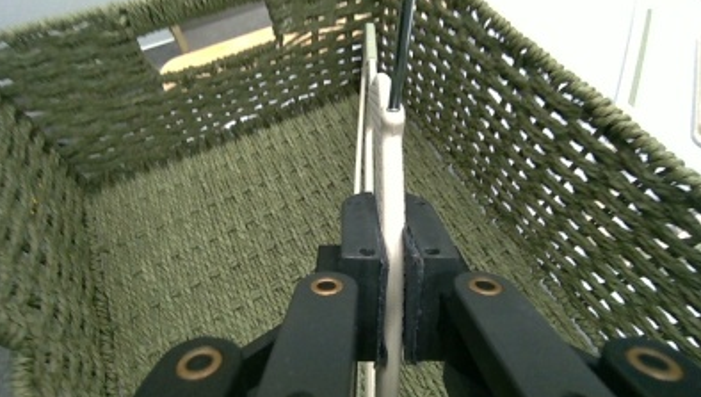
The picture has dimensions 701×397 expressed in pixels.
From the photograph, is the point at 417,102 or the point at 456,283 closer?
the point at 456,283

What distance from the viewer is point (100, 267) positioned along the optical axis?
0.248 m

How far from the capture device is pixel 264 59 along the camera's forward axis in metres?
0.271

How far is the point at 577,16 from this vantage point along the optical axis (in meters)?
0.394

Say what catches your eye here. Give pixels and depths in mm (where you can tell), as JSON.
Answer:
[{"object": "cream plastic hanger", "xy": [388, 159]}, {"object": "green woven basket", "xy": [572, 187], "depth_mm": 189}]

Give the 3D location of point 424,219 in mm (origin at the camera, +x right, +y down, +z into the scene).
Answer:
(18, 5, 95)

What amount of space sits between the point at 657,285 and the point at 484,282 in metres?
0.143

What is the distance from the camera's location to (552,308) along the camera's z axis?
8.91 inches

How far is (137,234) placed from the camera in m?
0.260

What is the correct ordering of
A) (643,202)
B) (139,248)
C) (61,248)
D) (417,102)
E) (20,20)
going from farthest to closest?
(20,20) → (417,102) → (139,248) → (61,248) → (643,202)

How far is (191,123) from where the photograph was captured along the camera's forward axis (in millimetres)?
281

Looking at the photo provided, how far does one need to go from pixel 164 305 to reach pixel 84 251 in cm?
6.3

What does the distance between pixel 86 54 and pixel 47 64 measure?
0.021 metres

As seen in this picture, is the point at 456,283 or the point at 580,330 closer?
the point at 456,283

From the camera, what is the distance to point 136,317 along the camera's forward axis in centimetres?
23.0

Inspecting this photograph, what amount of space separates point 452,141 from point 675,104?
206mm

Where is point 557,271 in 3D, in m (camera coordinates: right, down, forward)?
(0.119, 0.042, 0.222)

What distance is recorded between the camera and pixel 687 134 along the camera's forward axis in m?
0.303
